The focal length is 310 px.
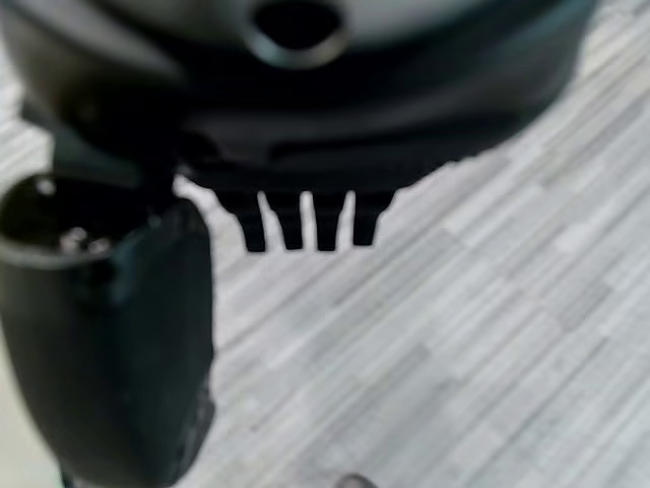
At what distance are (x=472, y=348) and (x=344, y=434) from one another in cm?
28.6

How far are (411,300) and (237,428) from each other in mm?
419

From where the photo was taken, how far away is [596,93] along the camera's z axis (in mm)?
767

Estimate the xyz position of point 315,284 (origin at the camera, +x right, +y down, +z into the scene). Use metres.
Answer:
(-0.020, 0.064, 0.672)

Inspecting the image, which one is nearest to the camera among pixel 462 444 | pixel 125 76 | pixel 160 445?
pixel 125 76

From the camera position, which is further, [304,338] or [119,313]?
[304,338]

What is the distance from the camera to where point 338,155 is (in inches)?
2.53

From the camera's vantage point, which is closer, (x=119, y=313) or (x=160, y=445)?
(x=119, y=313)

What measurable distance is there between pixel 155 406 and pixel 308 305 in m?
0.575

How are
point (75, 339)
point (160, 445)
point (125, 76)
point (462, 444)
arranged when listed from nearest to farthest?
1. point (125, 76)
2. point (75, 339)
3. point (160, 445)
4. point (462, 444)

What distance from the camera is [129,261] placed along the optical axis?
0.067 metres

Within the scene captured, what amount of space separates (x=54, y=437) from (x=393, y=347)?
57.5cm

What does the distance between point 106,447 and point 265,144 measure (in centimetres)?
9.0

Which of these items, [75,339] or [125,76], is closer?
[125,76]

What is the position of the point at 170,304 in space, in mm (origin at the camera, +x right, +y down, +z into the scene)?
(-40, 13, 79)

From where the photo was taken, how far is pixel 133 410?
79 millimetres

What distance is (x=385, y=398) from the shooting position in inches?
22.25

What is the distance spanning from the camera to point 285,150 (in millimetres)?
63

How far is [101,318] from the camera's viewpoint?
66 mm

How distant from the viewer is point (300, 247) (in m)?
0.148

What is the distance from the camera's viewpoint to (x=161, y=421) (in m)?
0.089

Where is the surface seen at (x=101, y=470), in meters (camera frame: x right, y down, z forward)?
(-0.062, 0.060, 0.085)
